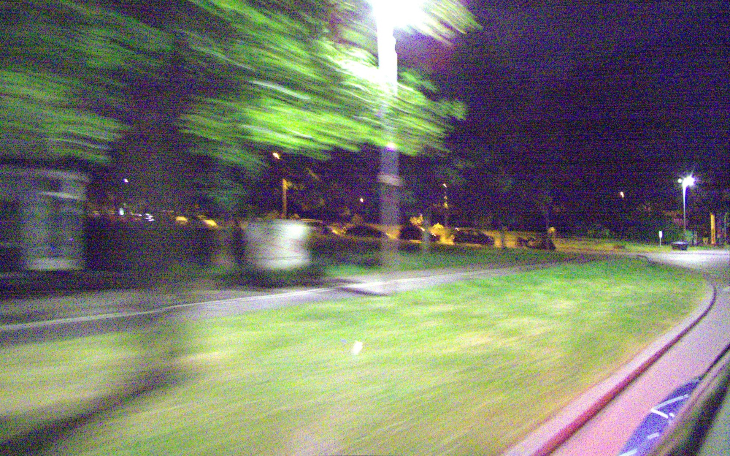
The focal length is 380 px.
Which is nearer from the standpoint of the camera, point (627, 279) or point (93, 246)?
point (627, 279)

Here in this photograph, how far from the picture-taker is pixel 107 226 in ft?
77.0

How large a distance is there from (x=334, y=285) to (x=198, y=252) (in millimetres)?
9829

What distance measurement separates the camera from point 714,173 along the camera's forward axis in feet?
213

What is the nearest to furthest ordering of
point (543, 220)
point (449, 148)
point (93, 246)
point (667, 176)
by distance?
point (449, 148) → point (93, 246) → point (667, 176) → point (543, 220)

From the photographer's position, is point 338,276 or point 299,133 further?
point 338,276

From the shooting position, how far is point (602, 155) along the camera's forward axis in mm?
43095

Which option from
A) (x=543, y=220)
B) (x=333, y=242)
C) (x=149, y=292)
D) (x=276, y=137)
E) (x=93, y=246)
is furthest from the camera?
(x=543, y=220)

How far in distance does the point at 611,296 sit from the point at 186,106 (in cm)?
870

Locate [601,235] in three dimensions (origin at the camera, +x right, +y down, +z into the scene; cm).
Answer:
(2715, 130, 4245)

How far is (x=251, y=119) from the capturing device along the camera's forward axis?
3741 millimetres

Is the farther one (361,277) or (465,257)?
(465,257)

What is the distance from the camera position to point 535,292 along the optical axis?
8.49m

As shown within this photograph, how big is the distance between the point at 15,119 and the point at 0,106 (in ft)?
0.56

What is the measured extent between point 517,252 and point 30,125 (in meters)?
24.1

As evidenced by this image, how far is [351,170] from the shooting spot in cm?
1915

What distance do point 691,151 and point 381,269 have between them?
52.0m

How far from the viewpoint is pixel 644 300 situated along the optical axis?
7.58 meters

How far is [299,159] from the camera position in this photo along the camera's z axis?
1736cm

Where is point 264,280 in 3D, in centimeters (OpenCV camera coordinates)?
(-263, 150, 1032)

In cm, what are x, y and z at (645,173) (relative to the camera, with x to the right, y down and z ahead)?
(3616, -615, 4781)

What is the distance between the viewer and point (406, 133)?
3.30m

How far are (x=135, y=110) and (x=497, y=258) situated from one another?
17428 millimetres
